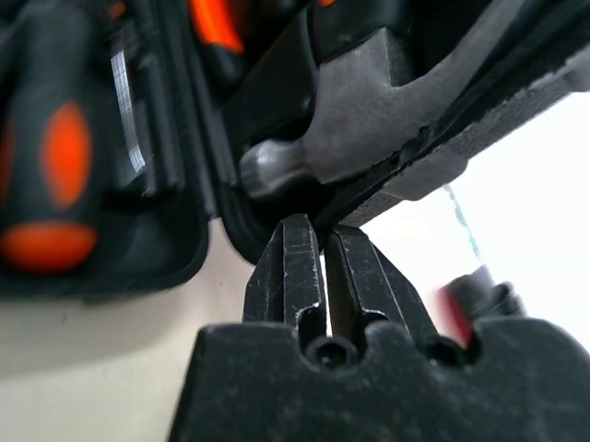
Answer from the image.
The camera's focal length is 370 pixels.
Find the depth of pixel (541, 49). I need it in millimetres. roughly 71 millimetres
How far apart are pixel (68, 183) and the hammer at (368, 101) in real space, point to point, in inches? roughly 3.5 inches
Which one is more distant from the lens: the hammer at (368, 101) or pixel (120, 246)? pixel (120, 246)
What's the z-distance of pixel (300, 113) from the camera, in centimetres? roughly 11.8 centimetres
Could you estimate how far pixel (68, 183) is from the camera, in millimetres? roughly 105 millimetres
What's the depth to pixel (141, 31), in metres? roughly 0.160 metres
